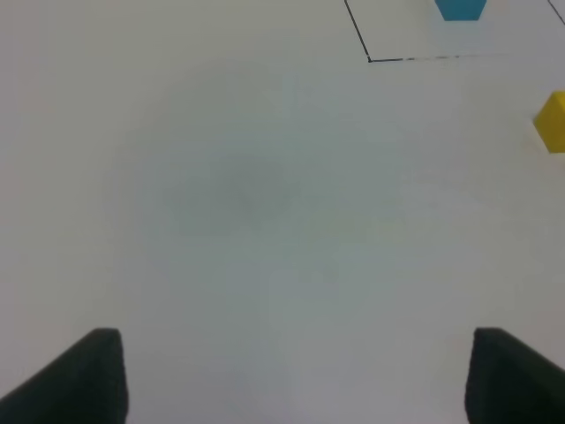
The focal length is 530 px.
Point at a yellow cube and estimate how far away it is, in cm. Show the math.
Position in the image: (552, 122)
Edge pixels: (549, 96), (549, 152)
Size in pixels = 152 - 96 = 56 px
Real size: about 4.8 cm
Distance from the camera = focal length * real size / size in pixels = 530 * 4.8 / 56 = 45.4 cm
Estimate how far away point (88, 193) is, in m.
0.414
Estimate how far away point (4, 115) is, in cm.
45.0
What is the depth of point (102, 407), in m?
0.112
